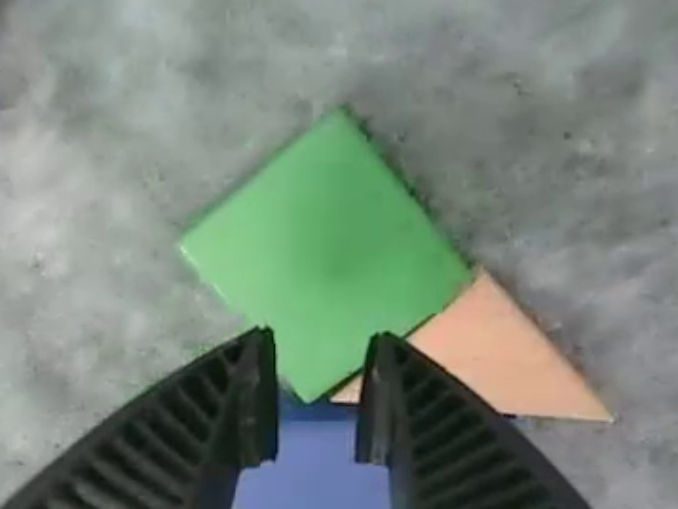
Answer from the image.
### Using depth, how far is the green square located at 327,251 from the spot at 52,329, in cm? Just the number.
5.5

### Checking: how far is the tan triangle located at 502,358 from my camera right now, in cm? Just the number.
14.5

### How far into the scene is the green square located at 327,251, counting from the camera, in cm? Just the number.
14.1

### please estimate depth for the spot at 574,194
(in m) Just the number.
0.144

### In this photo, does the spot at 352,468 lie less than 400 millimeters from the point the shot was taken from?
Yes

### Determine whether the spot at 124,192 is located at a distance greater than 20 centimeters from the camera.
No

